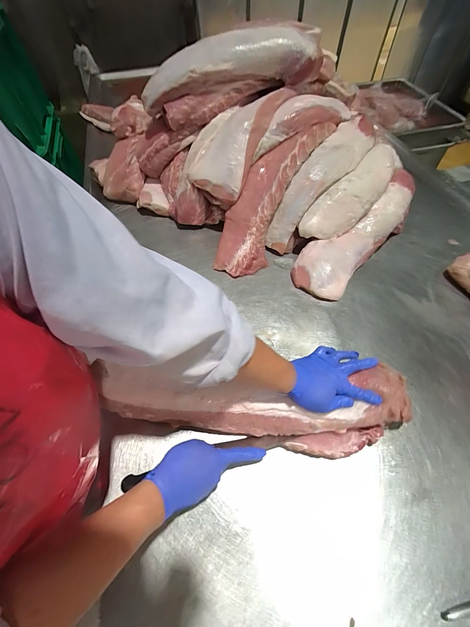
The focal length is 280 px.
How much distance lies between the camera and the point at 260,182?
0.708 metres

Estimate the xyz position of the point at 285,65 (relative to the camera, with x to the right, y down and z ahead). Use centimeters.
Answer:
(12.4, -60.9, 67.8)

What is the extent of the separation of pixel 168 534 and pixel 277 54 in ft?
3.444

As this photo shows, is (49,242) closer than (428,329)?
Yes

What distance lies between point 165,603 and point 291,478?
9.71 inches

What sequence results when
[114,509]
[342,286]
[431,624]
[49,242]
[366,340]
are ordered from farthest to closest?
1. [342,286]
2. [366,340]
3. [431,624]
4. [114,509]
5. [49,242]

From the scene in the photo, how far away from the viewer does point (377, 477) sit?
0.461 meters

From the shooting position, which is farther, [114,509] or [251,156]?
[251,156]

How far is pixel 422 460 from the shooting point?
1.554ft

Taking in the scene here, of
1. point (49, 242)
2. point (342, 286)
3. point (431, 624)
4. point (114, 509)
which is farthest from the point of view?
point (342, 286)

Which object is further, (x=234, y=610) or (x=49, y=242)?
(x=234, y=610)

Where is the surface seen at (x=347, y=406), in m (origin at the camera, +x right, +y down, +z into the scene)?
(0.195, 0.161, 0.478)

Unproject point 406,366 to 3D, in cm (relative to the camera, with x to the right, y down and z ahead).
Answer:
(35.2, 10.8, 56.5)

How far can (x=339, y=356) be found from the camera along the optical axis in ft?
1.661

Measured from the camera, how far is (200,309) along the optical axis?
1.080 feet

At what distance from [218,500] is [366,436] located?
272 millimetres

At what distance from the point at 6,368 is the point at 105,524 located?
0.220 meters

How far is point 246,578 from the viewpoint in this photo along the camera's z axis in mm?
396

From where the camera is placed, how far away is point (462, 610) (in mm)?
366

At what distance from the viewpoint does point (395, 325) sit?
629mm

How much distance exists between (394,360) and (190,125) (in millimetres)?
785

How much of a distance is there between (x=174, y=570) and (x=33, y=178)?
518 millimetres

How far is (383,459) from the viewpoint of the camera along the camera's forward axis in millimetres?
474
